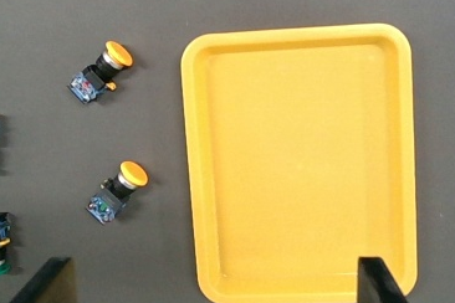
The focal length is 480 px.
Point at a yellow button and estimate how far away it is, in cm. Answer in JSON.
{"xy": [131, 170], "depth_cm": 58.4}
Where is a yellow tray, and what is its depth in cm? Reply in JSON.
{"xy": [300, 127], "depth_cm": 58.7}
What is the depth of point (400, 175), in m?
0.575
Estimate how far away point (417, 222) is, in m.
0.588
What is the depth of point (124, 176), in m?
0.579
